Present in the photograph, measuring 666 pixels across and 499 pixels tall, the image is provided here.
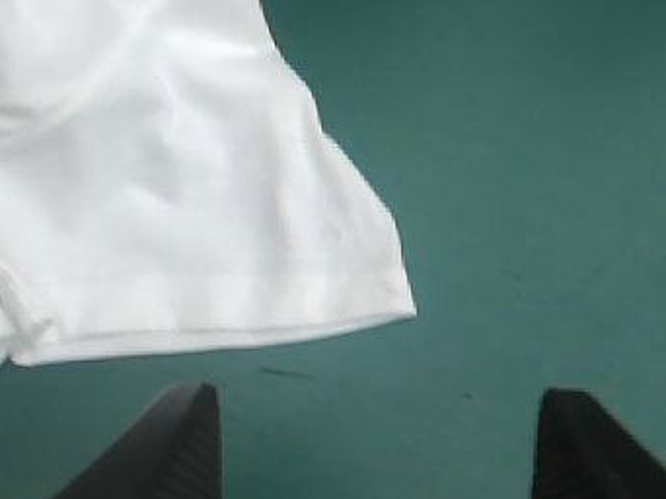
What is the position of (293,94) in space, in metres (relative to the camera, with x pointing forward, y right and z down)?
(0.419, -0.017, -0.068)

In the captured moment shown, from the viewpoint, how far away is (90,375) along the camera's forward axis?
1.255ft

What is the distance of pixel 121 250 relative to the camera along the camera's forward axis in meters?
0.393

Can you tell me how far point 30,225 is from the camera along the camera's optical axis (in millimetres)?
389

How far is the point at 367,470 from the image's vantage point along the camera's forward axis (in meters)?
0.384

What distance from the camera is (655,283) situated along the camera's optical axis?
1.362ft

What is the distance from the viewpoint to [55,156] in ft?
1.297

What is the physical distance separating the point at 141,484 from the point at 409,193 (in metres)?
0.329

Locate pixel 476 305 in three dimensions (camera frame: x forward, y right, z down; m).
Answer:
(0.406, 0.061, 0.023)

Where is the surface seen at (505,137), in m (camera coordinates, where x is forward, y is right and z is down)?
(0.427, 0.077, -0.050)

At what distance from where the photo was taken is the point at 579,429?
10.6cm

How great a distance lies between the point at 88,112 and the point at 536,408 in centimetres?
22.0

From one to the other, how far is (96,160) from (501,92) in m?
0.180

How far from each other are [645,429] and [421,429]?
9.4cm

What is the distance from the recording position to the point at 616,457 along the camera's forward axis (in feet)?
0.327

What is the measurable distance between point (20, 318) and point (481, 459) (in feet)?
0.621

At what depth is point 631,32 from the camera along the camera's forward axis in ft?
1.464

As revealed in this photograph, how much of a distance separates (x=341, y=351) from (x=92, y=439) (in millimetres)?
102
